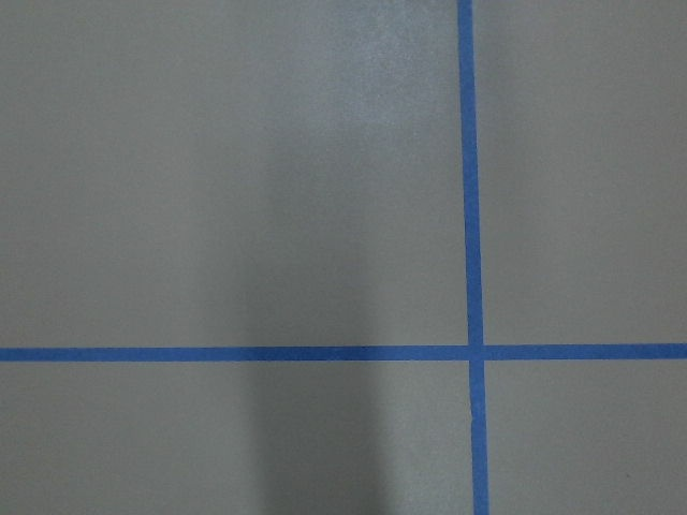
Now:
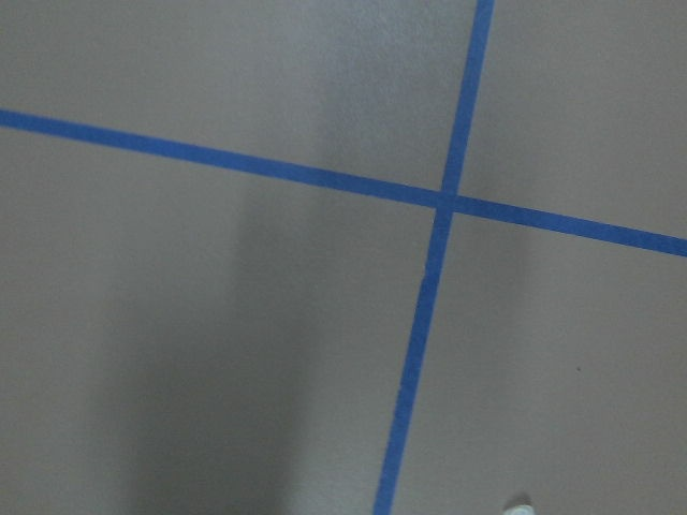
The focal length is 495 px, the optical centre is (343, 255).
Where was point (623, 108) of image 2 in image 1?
[620, 230]
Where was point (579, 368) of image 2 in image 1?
[632, 465]
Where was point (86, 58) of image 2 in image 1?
[173, 295]
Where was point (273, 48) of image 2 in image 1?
[311, 252]
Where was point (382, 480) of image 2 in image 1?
out of view
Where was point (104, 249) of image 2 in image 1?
[222, 440]
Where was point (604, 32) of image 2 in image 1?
[587, 167]
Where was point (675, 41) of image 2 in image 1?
[655, 157]
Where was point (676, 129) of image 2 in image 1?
[674, 236]
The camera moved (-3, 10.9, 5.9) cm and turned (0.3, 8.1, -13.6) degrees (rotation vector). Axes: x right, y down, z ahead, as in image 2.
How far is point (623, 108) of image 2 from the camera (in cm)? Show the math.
Same point in image 1: (620, 230)
Lens distortion: small
With the camera's turn undone = (620, 230) rotated by (-0.3, -8.1, 13.6) degrees = (533, 288)
Disparity in y = 288 - 108 = 180 px
Pixels from centre = 288 - 255 = 33 px
Depth = (focal length * move down - pixels from centre * move ahead) / disparity = (495 * 10.9 - 33 * 5.9) / 180 = (5395.5 - 194.7) / 180 = 5200.8 / 180 = 28.9 cm
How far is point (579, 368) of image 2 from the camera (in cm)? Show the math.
Same point in image 1: (632, 465)
Lens distortion: small
With the camera's turn undone = (632, 465) rotated by (-0.3, -8.1, 13.6) degrees = (493, 506)
Disparity in y = 506 - 368 = 138 px
Pixels from centre = 506 - 255 = 251 px
Depth = (focal length * move down - pixels from centre * move ahead) / disparity = (495 * 10.9 - 251 * 5.9) / 138 = (5395.5 - 1480.9) / 138 = 3914.6 / 138 = 28.4 cm
